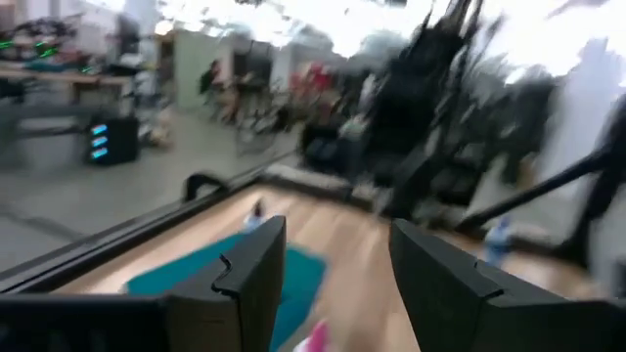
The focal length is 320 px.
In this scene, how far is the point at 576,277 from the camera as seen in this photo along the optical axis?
608 mm

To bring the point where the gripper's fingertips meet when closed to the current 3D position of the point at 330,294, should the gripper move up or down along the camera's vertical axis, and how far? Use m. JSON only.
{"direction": "down", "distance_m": 0.138}

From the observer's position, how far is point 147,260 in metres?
0.428

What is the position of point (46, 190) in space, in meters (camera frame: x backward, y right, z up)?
(-2.475, -2.123, -0.088)

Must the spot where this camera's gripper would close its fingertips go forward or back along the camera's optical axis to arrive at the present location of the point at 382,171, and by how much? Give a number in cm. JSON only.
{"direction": "forward", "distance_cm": 22.4}

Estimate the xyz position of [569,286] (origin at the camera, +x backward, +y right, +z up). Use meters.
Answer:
(-0.563, 0.457, -0.194)

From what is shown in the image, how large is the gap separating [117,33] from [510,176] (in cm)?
488.3

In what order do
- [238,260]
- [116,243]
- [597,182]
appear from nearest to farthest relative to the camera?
[238,260]
[116,243]
[597,182]

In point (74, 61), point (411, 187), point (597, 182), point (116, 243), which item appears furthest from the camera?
point (74, 61)

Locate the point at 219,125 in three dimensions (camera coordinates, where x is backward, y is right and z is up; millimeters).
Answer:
(-5147, -1555, 868)

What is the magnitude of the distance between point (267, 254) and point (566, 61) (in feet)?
12.986

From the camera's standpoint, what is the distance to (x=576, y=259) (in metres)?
0.642

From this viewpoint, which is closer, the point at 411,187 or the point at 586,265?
the point at 411,187

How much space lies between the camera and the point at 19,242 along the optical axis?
1793 mm

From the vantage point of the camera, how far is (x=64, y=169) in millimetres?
2932

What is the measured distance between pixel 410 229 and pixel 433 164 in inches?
9.31

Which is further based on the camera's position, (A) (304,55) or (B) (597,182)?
(A) (304,55)

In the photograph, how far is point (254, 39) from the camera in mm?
4587

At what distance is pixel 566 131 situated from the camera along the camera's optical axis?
318.5 cm

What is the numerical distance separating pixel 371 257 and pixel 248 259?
500 mm

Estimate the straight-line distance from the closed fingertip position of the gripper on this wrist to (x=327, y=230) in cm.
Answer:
52.3

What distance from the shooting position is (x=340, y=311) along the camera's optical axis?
39.9 cm

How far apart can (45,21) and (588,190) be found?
459.8 cm

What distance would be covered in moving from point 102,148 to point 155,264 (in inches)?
130.86

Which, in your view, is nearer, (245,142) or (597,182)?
(597,182)

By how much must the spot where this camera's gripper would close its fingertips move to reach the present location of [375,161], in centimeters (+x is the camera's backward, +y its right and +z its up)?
(-22.4, 5.3, 3.7)

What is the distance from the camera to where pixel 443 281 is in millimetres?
73
